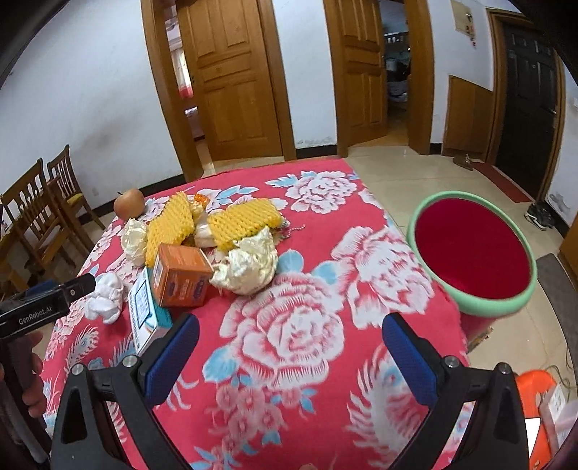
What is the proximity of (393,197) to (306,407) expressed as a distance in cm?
138.1

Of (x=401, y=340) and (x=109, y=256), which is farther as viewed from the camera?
(x=109, y=256)

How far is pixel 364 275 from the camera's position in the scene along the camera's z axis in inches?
8.46

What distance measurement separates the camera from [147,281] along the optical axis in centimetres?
19.4

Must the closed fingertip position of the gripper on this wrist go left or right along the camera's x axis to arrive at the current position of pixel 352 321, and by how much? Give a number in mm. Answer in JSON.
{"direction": "right", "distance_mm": 53}

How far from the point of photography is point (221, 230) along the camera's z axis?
0.247 metres

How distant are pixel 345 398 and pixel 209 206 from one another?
1.095 feet

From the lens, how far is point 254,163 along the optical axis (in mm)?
1878

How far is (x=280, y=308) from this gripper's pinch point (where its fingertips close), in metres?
0.074

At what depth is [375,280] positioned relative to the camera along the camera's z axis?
209mm

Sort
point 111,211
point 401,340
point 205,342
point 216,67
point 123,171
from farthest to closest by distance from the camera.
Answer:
point 111,211, point 123,171, point 216,67, point 205,342, point 401,340

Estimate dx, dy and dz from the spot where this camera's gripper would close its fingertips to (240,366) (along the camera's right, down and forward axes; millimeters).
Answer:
(-42, 59, 34)

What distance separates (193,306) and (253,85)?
1921 millimetres

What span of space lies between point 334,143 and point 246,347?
1844 millimetres

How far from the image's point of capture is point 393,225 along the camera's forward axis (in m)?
0.262

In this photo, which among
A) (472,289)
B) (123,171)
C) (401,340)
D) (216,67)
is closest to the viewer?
(401,340)

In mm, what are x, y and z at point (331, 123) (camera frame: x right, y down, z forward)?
(335, -1027, 1549)

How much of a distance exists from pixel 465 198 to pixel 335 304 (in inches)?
13.43

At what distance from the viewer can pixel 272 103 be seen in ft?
5.064

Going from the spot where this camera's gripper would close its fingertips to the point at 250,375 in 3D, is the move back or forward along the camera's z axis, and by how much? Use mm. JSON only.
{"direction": "forward", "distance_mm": 27}

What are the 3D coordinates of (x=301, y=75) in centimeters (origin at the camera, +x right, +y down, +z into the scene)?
(8.6, -129.0, 124.9)

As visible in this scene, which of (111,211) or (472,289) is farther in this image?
(111,211)

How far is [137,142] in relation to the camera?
140.0 cm

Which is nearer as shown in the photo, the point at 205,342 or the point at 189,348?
the point at 189,348

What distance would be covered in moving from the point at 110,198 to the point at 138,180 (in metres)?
0.457

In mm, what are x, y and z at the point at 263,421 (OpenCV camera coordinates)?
(-20, 126, 128)

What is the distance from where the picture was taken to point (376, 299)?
0.193 m
